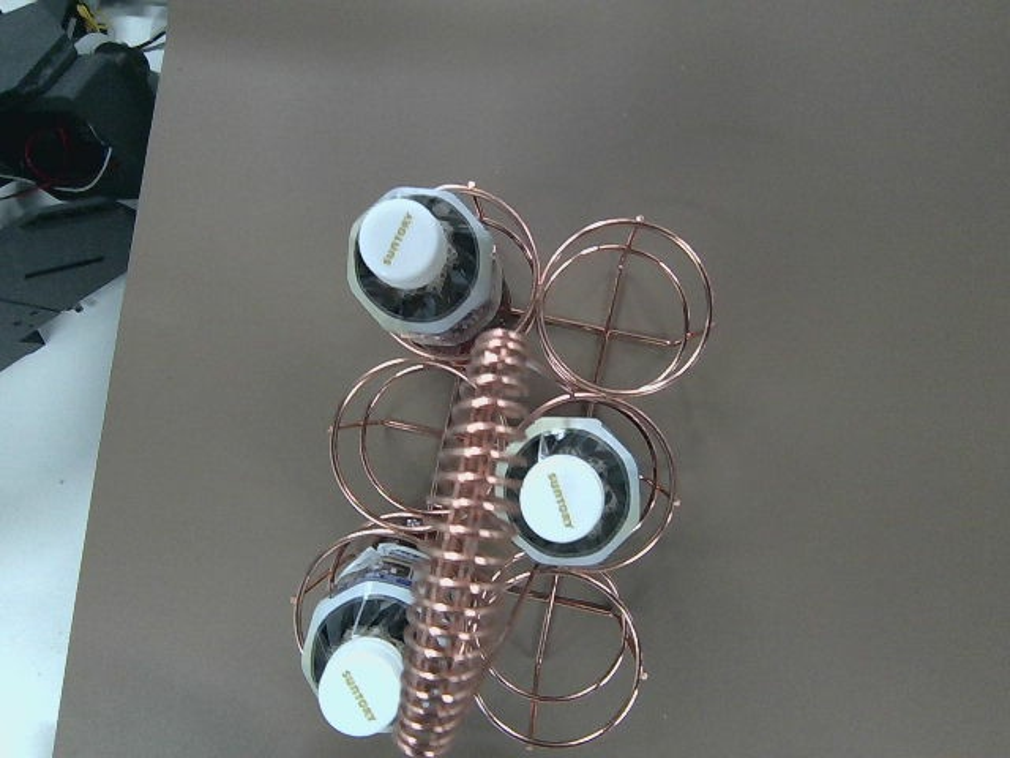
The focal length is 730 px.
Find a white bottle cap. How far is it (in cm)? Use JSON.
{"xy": [401, 240], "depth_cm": 26.3}
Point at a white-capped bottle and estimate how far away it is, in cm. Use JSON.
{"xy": [422, 264], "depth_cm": 26.6}
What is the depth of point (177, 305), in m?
0.487
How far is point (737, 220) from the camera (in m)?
0.474
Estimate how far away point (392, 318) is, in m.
0.302
